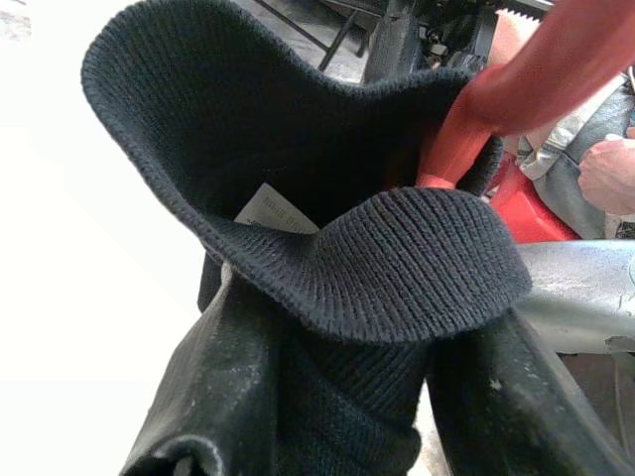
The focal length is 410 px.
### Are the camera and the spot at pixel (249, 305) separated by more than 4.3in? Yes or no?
No.

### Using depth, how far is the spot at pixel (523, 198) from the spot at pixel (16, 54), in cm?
112.4cm.

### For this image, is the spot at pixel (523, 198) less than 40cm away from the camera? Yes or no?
No.

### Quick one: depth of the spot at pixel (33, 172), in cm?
80.1cm.

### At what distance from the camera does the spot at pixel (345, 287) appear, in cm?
6.3cm.

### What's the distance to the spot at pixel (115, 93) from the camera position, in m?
0.062m.

